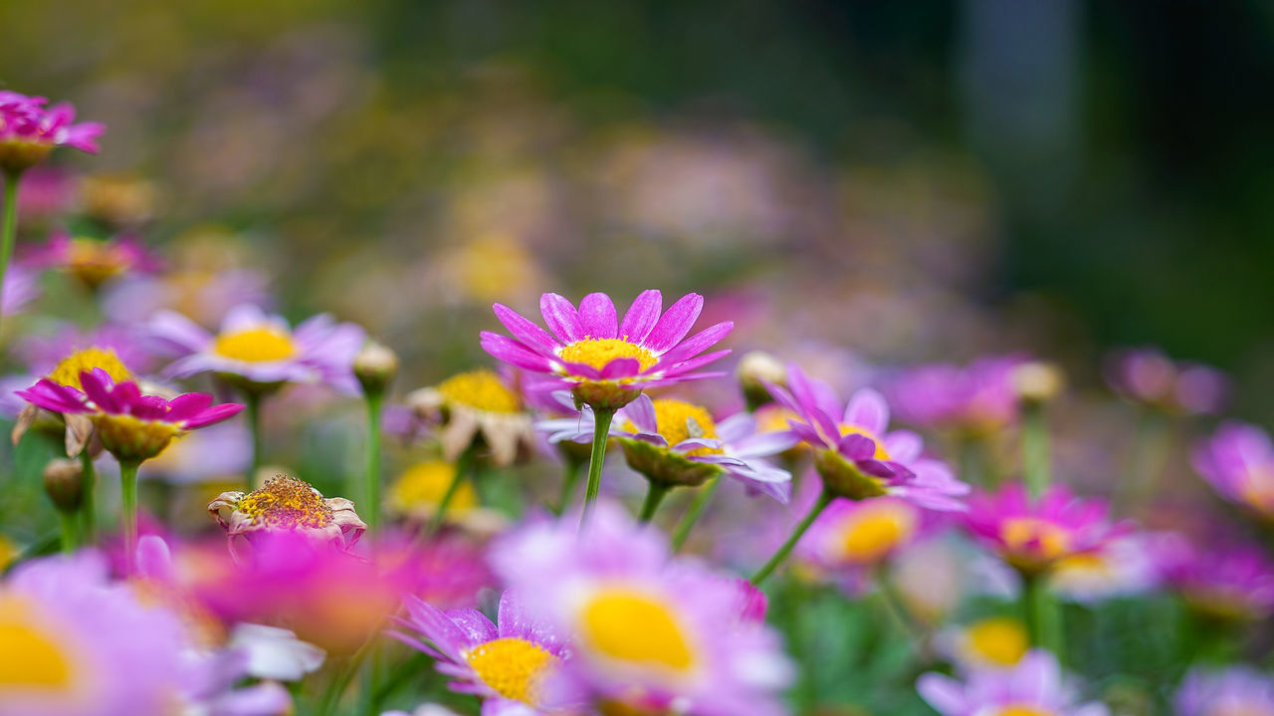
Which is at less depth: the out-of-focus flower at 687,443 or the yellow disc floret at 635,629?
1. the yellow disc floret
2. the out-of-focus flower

1. the yellow disc floret

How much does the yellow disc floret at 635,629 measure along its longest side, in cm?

1.4 cm

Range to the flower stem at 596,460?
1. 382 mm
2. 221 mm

2. 221 mm

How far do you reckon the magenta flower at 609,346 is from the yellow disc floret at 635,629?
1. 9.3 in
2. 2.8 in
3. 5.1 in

2. 2.8 in

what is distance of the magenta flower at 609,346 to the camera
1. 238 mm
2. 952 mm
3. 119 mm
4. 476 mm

1. 238 mm

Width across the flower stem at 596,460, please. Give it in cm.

0.2 cm

